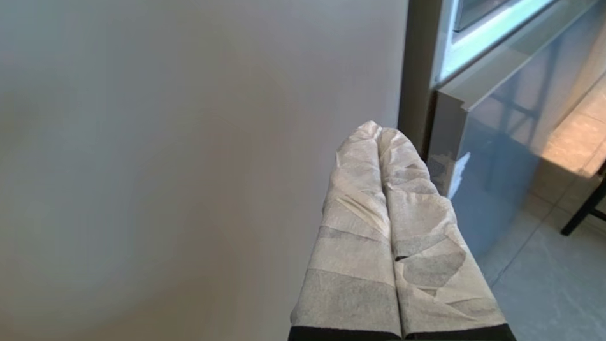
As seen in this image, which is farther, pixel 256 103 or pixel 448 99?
pixel 448 99

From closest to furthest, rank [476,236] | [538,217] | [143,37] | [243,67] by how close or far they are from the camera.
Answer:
1. [143,37]
2. [243,67]
3. [476,236]
4. [538,217]

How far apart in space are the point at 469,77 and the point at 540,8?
285mm

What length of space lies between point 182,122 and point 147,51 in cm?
6.9

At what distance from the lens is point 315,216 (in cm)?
55.2

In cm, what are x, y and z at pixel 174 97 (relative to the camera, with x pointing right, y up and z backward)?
(-10.4, 6.0, -34.9)

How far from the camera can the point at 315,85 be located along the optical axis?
0.42 meters

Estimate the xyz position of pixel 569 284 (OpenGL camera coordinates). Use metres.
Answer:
(0.811, -0.348, -1.191)

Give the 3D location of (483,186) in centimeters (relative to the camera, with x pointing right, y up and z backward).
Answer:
(37.0, -3.3, -81.6)

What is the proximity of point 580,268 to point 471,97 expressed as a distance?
3.304ft

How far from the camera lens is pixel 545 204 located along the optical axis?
53.54 inches

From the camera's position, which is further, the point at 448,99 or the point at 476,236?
the point at 476,236

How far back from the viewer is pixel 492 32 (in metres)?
0.63

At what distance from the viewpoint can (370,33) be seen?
0.42m

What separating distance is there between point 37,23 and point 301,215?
35.0 cm

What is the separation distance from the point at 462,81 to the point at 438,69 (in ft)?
0.18

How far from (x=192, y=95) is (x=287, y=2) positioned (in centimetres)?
11.1

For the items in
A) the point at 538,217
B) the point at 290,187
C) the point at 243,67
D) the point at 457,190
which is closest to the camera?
the point at 243,67

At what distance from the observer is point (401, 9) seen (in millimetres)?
433

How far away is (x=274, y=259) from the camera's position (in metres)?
0.56

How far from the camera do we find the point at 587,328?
1.11 metres

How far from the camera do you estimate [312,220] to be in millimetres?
556
